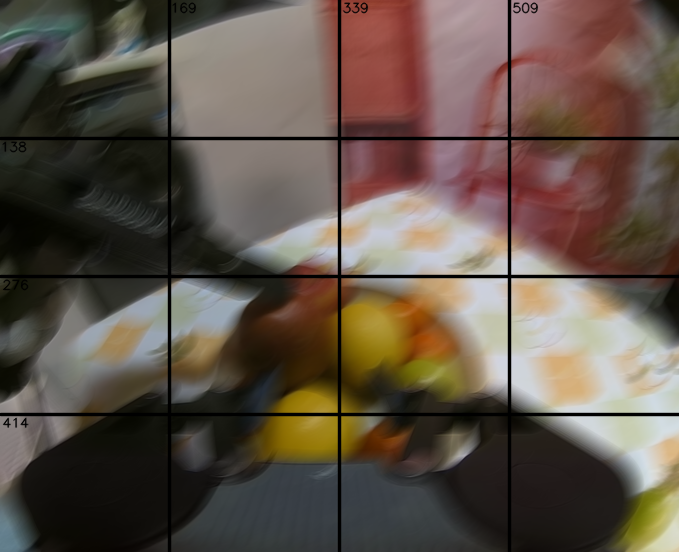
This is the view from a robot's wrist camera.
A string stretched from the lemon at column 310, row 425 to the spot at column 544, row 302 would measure 27.9 centimetres.
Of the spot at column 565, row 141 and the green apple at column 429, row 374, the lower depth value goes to the green apple at column 429, row 374.
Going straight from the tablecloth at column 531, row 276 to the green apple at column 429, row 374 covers 23.6 centimetres.
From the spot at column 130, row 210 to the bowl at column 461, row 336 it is 22.3 centimetres.
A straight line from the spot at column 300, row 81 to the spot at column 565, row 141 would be 78.2 centimetres long.
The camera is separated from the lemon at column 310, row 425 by 15.1 centimetres.
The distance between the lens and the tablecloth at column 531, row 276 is 31.4 centimetres.
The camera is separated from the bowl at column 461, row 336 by 22.3 centimetres.
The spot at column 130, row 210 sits 8.9 centimetres from the camera.
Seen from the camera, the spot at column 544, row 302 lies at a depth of 27.9 centimetres.
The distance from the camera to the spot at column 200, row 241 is 11.0 centimetres.
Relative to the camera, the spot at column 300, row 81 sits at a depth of 82.7 centimetres.
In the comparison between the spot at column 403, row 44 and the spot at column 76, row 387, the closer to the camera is the spot at column 76, row 387.
